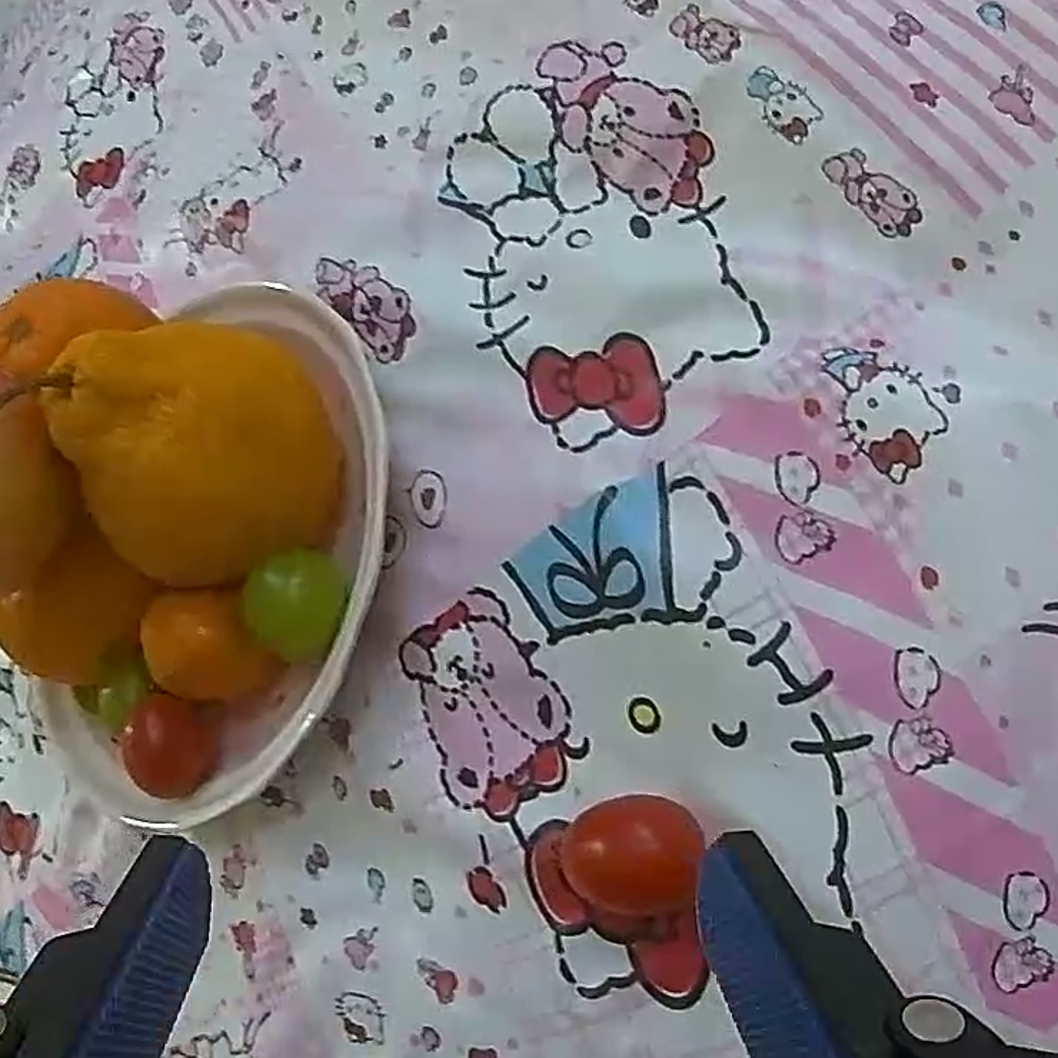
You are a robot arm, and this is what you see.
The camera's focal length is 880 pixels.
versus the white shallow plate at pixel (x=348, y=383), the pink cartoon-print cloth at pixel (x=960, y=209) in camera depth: closer
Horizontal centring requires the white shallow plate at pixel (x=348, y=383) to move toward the right.
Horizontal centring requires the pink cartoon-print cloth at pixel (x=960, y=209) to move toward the left.
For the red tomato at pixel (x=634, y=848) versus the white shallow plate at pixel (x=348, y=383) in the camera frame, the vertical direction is down.
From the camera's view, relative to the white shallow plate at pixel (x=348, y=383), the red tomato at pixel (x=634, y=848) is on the right.
